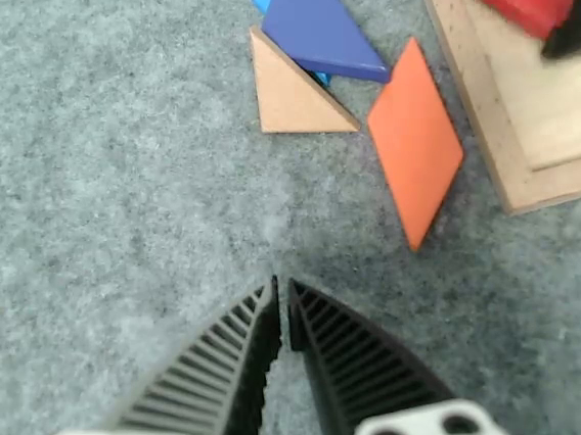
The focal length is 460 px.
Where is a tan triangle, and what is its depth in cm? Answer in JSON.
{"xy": [292, 98], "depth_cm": 14.7}
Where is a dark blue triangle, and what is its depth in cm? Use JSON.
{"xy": [318, 23], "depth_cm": 15.6}
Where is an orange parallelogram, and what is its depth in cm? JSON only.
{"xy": [414, 150], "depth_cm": 14.1}
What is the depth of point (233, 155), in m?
0.156
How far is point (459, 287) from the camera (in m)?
0.135
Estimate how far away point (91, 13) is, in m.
0.177
